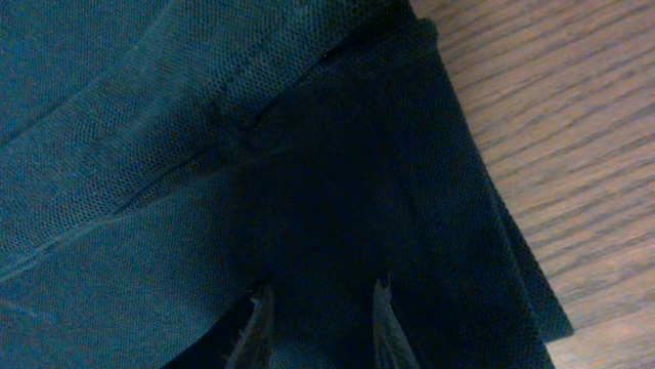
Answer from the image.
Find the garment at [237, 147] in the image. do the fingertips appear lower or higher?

Lower

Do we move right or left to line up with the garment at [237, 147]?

Left

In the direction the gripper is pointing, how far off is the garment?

0.019m

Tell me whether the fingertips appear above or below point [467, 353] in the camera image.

Above

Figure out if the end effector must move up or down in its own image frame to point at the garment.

Up

